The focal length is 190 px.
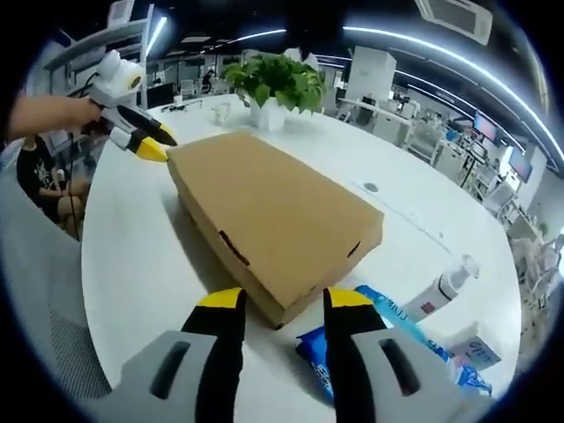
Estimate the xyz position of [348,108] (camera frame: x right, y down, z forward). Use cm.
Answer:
(139.9, -212.1, 337.1)

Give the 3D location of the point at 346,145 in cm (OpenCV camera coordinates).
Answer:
(23.6, -23.1, 63.1)

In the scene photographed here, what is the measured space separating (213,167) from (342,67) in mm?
6324

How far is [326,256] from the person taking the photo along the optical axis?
12.9cm

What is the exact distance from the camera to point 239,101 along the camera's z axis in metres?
1.17

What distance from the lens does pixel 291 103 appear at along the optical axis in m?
0.56

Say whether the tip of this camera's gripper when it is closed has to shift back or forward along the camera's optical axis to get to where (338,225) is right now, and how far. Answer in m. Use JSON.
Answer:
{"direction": "forward", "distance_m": 0.027}

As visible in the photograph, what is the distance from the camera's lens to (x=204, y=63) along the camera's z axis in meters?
4.47

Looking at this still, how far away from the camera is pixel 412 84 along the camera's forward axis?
153.15 inches

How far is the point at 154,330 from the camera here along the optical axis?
0.14 metres

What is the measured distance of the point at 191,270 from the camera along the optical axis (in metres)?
0.21

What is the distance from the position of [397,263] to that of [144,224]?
420 mm

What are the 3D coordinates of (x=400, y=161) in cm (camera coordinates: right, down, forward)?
(46.8, -18.6, 61.5)

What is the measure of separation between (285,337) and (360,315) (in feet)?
0.41

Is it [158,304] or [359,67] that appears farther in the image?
[359,67]

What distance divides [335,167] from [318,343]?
0.42m

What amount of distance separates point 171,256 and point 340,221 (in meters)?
0.22

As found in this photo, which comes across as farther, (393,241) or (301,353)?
(393,241)

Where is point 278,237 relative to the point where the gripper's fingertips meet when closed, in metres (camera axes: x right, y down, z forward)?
(-0.015, -0.033, 0.013)

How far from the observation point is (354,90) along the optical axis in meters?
4.25

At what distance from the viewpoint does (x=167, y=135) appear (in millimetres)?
253

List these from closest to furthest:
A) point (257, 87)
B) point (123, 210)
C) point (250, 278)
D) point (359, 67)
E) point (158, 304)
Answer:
point (250, 278) → point (158, 304) → point (123, 210) → point (257, 87) → point (359, 67)

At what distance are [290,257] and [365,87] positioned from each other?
5686 mm

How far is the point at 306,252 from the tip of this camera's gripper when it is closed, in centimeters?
2.4

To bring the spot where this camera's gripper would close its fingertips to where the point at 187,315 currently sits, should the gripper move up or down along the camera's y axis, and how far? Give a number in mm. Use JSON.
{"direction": "down", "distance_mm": 64}

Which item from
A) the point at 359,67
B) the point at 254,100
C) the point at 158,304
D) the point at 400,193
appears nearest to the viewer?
the point at 158,304

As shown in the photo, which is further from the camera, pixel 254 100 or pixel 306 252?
pixel 254 100
